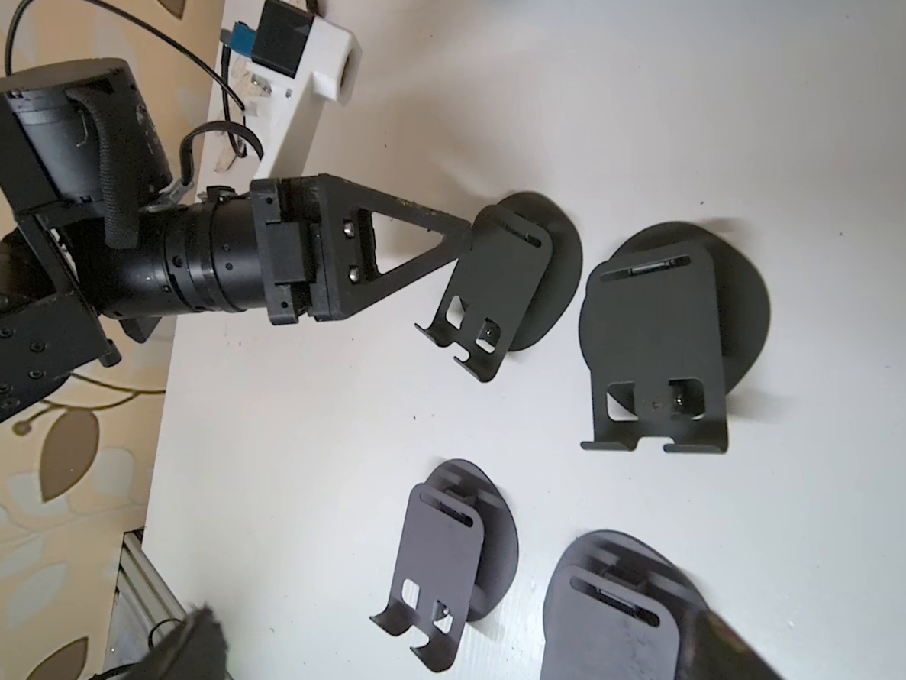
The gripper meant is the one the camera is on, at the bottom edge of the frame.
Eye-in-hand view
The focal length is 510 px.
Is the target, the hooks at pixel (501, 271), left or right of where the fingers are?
From what I can see, right.
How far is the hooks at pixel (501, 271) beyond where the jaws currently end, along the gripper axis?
I'd say 8.7 in.
